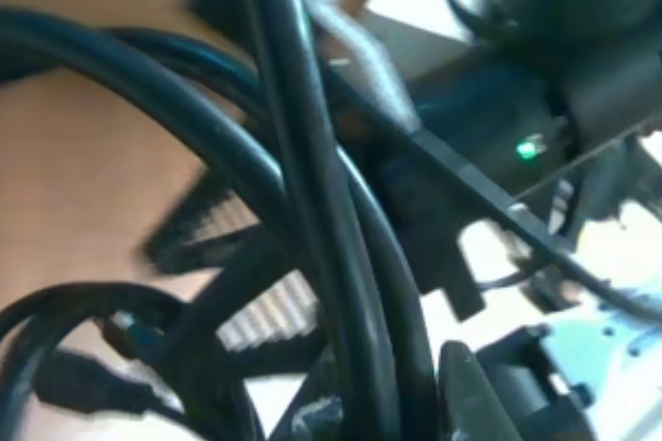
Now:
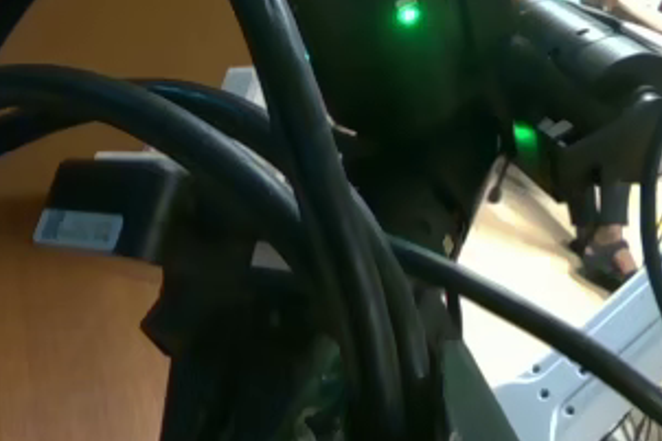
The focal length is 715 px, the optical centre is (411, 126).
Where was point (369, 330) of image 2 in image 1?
on the gripper
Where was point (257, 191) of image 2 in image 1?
on the gripper
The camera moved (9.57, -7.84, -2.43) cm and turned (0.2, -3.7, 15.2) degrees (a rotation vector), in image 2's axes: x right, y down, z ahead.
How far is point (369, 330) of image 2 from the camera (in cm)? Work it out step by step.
Same point in image 1: it moves with the camera, so can't triangulate
Depth by eye ≈ 8.3 cm
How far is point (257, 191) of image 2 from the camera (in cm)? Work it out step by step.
Same point in image 1: it moves with the camera, so can't triangulate
Depth by eye ≈ 8.9 cm
